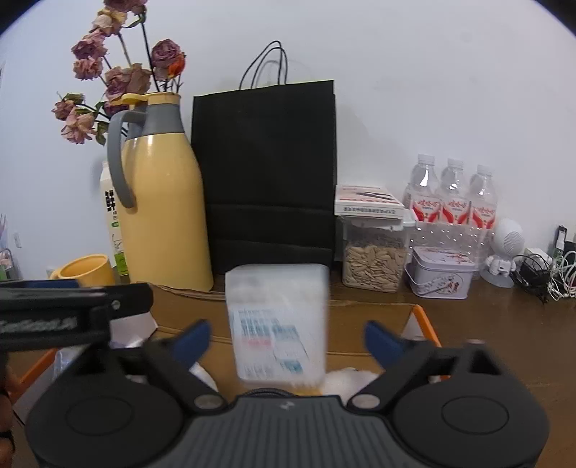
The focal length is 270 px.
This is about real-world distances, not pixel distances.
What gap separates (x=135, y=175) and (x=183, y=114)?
11.57 inches

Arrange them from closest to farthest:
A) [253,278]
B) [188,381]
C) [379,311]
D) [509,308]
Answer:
[188,381]
[253,278]
[379,311]
[509,308]

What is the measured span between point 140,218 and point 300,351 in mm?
290

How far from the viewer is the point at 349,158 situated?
1.546 ft

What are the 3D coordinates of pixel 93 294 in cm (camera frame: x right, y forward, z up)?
(-8.5, 9.4, -1.5)

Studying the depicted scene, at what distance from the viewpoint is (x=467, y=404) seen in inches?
1.83

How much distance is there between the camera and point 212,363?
0.880ft

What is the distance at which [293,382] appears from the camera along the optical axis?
0.13 metres

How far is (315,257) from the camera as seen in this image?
1.402 feet

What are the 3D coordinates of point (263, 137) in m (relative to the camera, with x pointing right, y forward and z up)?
(-0.039, 0.388, 0.192)

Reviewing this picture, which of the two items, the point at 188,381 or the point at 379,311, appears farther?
the point at 379,311

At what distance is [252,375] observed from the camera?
13.2cm

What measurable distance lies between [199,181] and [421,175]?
377 mm

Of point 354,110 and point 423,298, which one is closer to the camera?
point 423,298

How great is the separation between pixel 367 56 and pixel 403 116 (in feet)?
0.45

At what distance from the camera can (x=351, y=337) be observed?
0.27 m

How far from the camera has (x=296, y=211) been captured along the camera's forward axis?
1.347 ft

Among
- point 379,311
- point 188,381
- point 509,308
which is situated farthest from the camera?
point 509,308

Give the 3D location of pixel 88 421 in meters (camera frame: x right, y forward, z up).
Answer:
(-0.044, 0.039, -0.036)

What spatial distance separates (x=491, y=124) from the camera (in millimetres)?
366

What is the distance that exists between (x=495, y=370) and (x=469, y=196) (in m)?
0.47

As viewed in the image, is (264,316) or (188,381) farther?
(264,316)

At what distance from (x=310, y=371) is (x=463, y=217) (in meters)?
0.44
